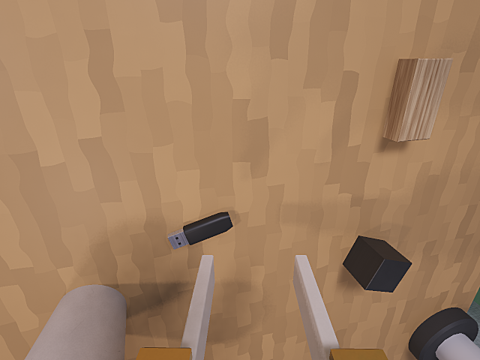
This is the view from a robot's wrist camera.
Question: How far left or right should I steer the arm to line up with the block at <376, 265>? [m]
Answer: right: 0.106 meters

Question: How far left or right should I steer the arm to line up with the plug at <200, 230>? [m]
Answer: left: 0.036 meters

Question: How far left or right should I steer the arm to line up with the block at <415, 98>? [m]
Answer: right: 0.111 meters

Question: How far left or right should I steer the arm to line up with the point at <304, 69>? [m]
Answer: right: 0.034 meters

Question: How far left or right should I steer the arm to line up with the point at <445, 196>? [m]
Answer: right: 0.188 meters

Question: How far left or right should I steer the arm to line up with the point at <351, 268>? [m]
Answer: right: 0.095 meters

